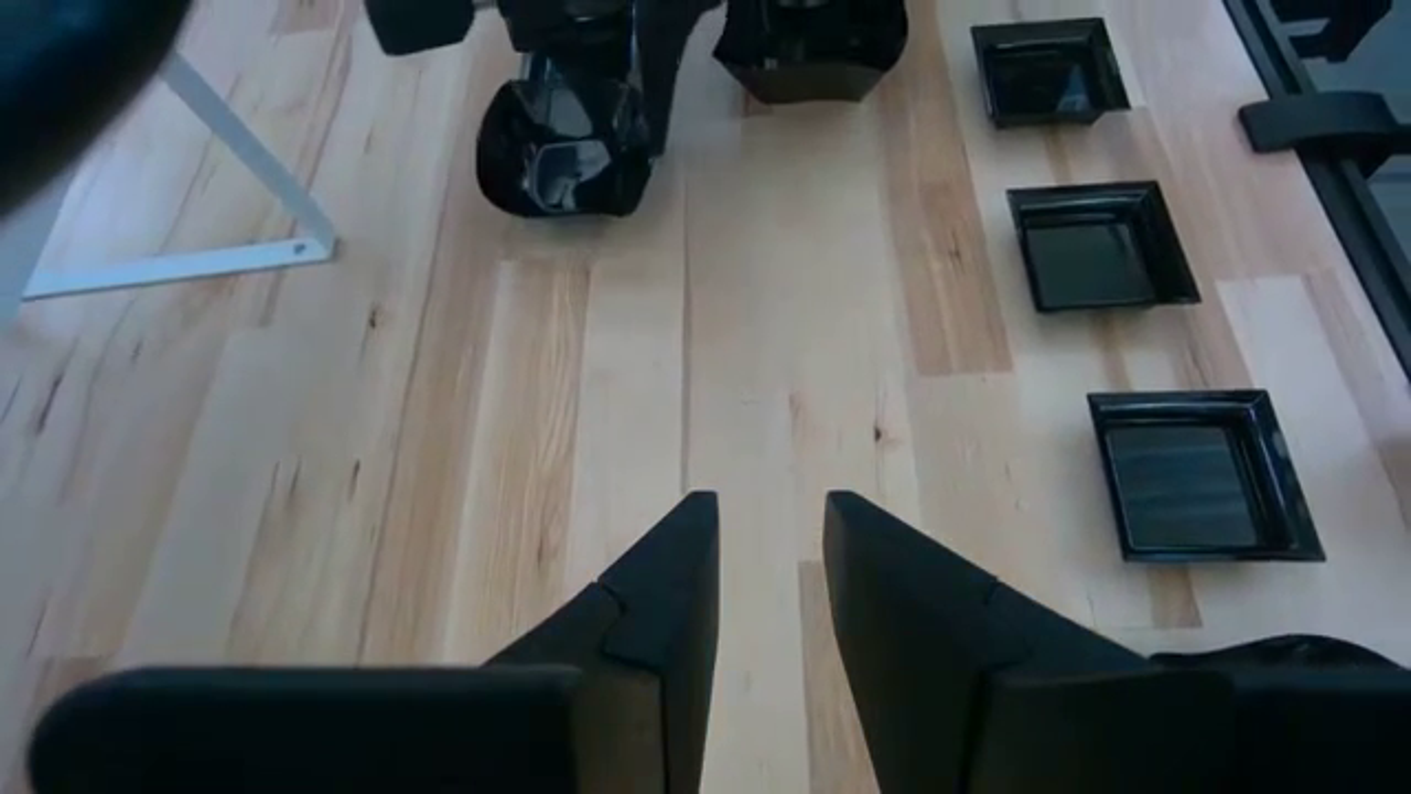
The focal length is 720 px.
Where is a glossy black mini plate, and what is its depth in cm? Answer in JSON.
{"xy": [1202, 477], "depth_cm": 25.4}
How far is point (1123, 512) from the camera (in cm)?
24.5
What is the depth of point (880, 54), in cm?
33.2
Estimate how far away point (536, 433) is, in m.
0.296
